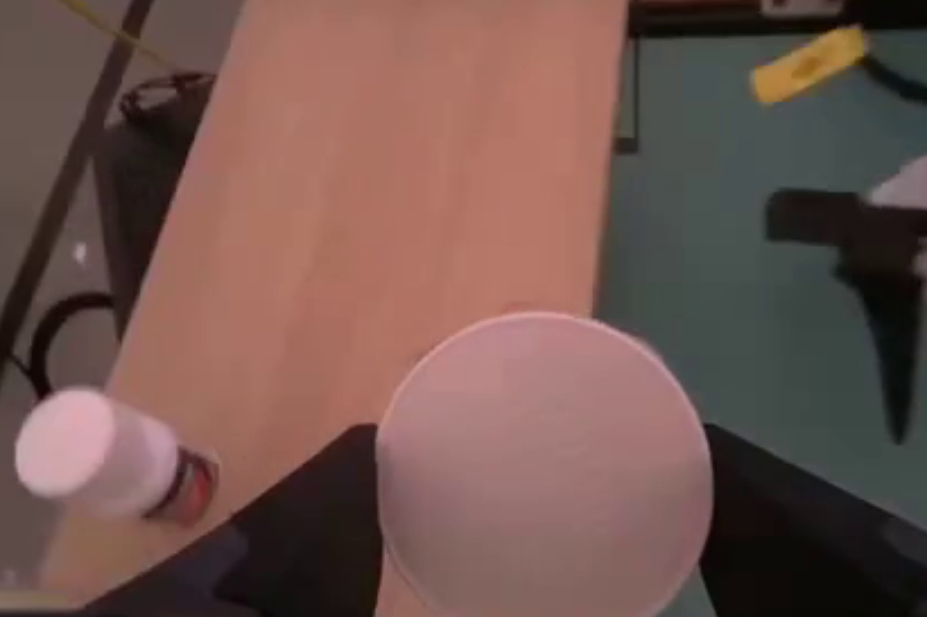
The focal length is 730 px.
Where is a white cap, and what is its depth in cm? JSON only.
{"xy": [96, 453], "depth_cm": 21.6}
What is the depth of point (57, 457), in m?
0.22
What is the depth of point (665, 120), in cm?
47.8
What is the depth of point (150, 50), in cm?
178.5
